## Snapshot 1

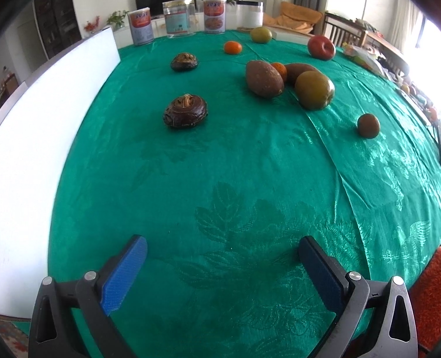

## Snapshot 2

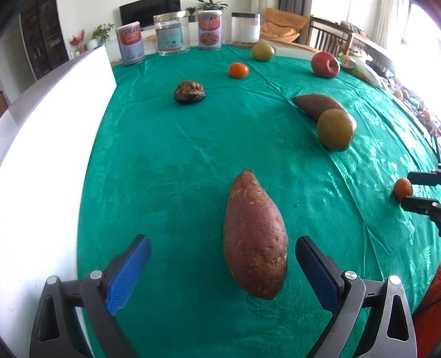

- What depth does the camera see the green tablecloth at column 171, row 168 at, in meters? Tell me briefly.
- Around 0.164 m.
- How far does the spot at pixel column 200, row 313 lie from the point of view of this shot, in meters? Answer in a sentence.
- The spot at pixel column 200, row 313 sits about 0.095 m away.
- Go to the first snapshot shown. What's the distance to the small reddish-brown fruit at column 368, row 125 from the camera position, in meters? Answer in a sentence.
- I'd estimate 0.153 m.
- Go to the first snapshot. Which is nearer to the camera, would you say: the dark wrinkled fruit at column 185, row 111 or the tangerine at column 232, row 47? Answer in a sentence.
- The dark wrinkled fruit is closest.
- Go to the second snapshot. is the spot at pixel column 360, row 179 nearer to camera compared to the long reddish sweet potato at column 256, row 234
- No
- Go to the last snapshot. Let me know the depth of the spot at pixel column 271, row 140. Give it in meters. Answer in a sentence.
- The depth is 0.186 m.
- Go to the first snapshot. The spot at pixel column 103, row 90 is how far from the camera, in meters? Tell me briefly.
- Close to 0.232 m.
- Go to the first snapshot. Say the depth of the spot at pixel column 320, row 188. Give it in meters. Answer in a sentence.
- I'd say 0.132 m.
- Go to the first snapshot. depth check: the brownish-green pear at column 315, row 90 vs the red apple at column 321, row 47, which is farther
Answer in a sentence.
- The red apple sits farther back.
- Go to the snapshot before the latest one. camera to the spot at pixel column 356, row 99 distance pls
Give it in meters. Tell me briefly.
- Estimated at 0.220 m.
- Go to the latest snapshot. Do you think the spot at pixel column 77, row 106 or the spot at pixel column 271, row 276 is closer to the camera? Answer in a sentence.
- The spot at pixel column 271, row 276 is nearer.
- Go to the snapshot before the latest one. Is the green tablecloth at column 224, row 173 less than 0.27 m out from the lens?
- Yes
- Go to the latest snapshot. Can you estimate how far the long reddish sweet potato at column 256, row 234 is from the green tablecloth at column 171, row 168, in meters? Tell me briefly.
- About 0.103 m, straight-line.
